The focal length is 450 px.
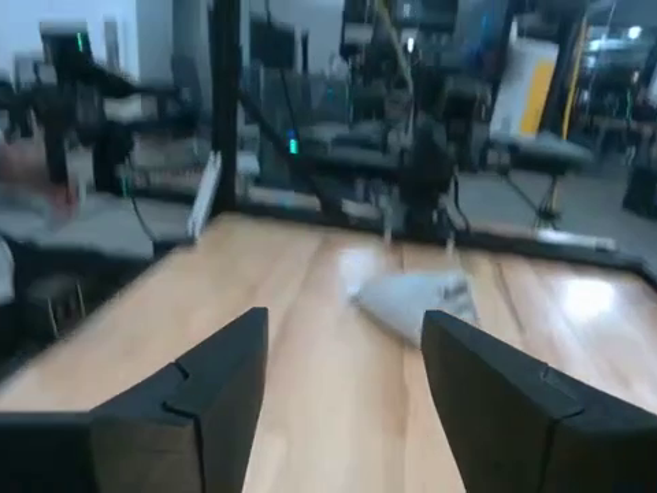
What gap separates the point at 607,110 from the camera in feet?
11.969

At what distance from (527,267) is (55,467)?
0.767m

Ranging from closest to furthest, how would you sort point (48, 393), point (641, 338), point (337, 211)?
1. point (48, 393)
2. point (641, 338)
3. point (337, 211)

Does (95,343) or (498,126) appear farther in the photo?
(498,126)

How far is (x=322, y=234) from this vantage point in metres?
0.761

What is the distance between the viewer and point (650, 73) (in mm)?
3471

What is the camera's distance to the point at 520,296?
619 millimetres

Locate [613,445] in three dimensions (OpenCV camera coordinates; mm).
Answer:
(32, 22, 50)

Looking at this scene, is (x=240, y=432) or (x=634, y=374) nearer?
(x=240, y=432)

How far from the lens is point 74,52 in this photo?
28.63 inches

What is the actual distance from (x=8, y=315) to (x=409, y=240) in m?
0.582

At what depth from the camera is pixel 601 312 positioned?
0.597 meters

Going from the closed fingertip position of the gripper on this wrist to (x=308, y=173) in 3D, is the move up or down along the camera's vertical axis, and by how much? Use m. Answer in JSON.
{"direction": "up", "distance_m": 0.152}

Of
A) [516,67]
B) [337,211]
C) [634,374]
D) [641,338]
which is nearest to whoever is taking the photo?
[634,374]

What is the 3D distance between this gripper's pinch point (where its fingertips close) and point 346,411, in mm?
287

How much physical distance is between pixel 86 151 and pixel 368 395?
2.433 feet

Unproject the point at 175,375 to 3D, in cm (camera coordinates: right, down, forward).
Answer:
(-2.4, 2.0, 6.8)

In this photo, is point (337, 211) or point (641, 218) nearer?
point (337, 211)

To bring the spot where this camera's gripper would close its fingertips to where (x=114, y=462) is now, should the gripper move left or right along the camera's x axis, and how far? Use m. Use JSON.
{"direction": "left", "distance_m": 0.025}

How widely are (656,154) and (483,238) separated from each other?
3.599 meters

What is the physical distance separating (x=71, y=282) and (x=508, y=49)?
0.979m

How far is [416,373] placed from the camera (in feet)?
1.413

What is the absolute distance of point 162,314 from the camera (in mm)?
473

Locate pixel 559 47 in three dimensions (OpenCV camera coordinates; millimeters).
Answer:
(494, -427, 959)

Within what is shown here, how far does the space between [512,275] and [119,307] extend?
1.804ft

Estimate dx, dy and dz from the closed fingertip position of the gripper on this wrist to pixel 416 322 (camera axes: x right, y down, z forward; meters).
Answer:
(0.085, 0.061, 0.358)

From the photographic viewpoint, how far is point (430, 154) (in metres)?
0.591
